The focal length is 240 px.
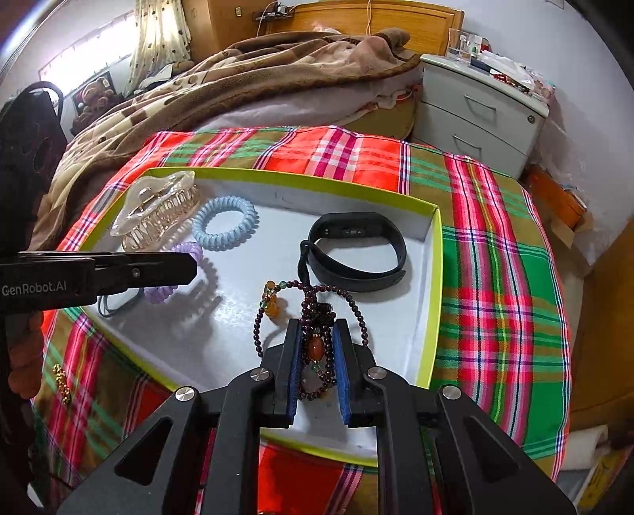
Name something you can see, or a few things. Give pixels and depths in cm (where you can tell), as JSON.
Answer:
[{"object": "blue coil hair tie", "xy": [225, 223]}, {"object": "black wristband", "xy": [356, 249], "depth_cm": 16.6}, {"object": "purple coil tie", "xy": [191, 249]}, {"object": "brown blanket", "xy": [237, 79], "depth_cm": 41.1}, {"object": "cloth", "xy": [495, 258], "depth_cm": 15.5}, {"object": "dark bead bracelet", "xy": [317, 317]}]

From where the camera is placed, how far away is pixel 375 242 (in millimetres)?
169

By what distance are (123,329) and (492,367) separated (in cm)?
25.6

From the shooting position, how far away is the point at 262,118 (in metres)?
0.427

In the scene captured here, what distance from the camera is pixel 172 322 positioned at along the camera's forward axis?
14.1 cm

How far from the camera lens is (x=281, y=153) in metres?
0.226

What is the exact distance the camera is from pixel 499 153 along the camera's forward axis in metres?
0.505

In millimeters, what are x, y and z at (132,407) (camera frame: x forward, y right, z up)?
(106, -120, -94)

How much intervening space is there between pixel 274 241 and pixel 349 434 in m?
0.134

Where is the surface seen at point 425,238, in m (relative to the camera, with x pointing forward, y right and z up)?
(0.163, 0.080, 0.020)

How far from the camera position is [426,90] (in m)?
0.551

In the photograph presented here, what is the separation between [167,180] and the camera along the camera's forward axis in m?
0.183

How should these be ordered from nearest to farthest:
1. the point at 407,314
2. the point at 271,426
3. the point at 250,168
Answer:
the point at 271,426 < the point at 407,314 < the point at 250,168

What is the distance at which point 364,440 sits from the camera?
10.1 cm

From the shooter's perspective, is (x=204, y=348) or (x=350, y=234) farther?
(x=350, y=234)

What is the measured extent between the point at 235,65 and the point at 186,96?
1.727 ft

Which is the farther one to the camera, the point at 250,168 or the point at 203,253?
the point at 250,168

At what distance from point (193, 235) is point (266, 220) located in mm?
61
